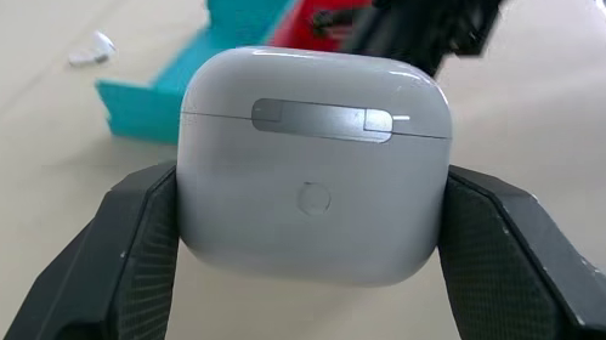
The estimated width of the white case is 5.2 centimetres.
